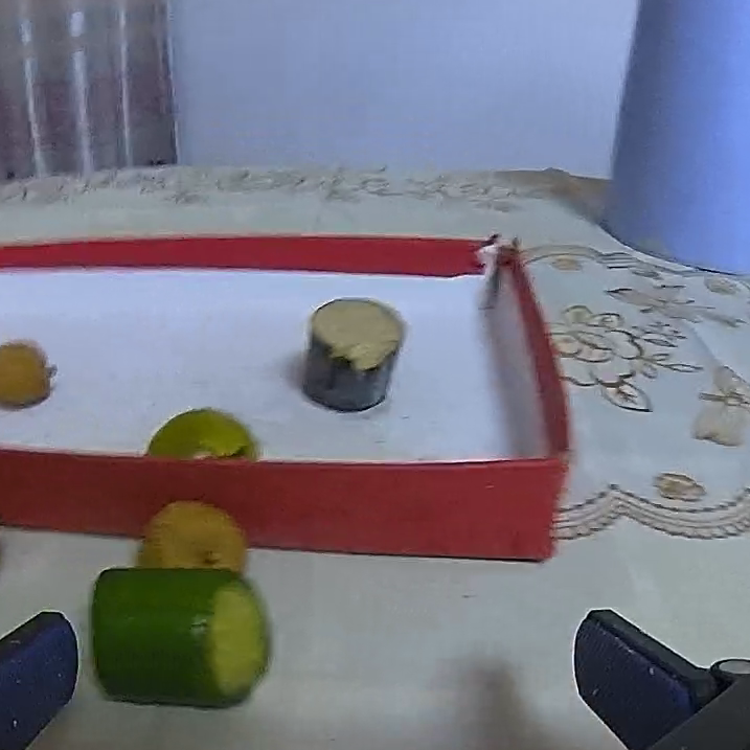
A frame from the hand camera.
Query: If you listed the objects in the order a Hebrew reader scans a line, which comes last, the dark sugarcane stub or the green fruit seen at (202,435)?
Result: the green fruit
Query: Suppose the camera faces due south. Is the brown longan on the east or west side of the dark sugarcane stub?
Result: east
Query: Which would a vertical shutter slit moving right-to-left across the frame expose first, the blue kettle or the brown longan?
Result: the blue kettle
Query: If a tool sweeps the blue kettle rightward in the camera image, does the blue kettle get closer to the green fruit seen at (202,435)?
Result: no
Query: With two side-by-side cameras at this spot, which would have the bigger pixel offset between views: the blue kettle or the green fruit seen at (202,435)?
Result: the green fruit
